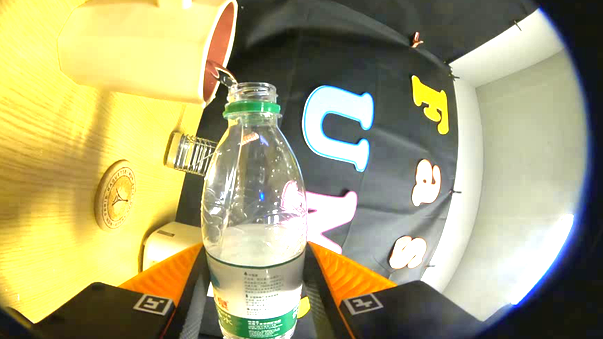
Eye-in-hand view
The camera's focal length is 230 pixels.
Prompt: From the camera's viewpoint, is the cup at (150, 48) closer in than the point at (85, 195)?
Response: Yes.

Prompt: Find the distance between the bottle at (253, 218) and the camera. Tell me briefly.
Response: That's 10.3cm.

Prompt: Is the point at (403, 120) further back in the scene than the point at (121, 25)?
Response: Yes.

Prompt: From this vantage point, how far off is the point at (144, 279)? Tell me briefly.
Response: Depth: 8.0cm.

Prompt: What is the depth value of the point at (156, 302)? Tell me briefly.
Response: The camera is 6.0cm from the point at (156, 302).

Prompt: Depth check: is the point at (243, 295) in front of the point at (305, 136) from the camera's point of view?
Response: Yes.

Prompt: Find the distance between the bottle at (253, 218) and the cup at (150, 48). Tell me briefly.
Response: Best guess: 11.1cm.

